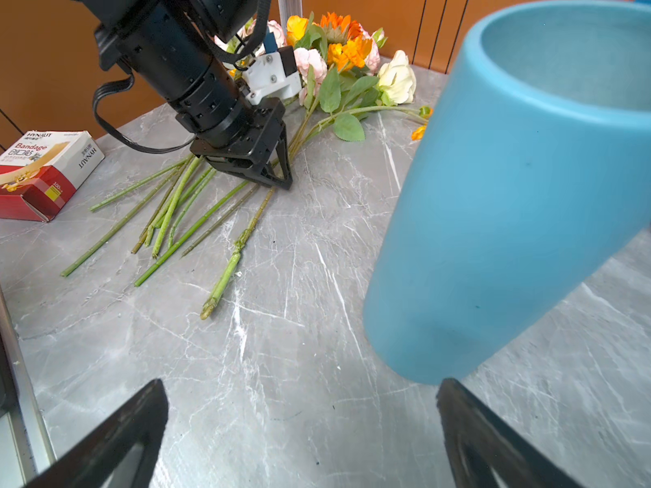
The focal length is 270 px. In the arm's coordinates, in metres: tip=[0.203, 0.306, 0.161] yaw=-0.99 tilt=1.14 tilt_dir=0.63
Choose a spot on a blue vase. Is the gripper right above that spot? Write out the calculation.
Blue vase: pixel (533, 190)
Where the gripper would land: (319, 433)
Gap right in the image ≈ 0.073 m
Gap up in the image ≈ 0.038 m
Image right, in the arm's axes = (cos(yaw), sin(yaw)) = (cos(-0.99), sin(-0.99)) = (0.549, -0.836)
Image up, in the arm's axes = (-sin(yaw), cos(yaw)) = (0.836, 0.549)
Move = gap right × image right + gap up × image up = 0.073 × (0.549, -0.836) + 0.038 × (0.836, 0.549) = (0.072, -0.040) m
New position = tip + move = (0.203, 0.306) + (0.072, -0.040) = (0.275, 0.266) m
Length of the move = √(0.072² + (-0.040)²) = 0.082 m
Lined up (within 0.02 m)? 0.082 ≥ 0.02, so no
